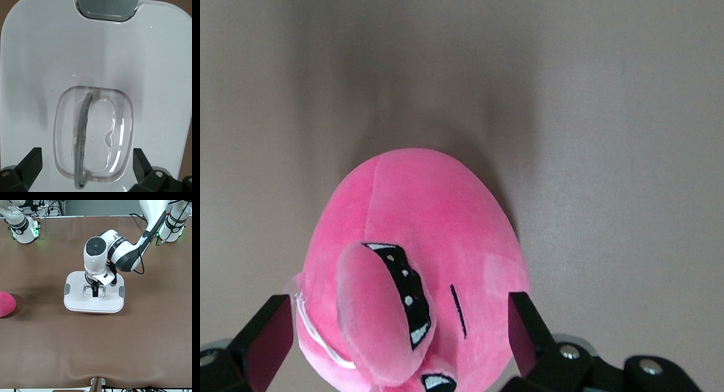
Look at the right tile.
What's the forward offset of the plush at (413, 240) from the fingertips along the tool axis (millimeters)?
Roughly 41 millimeters.

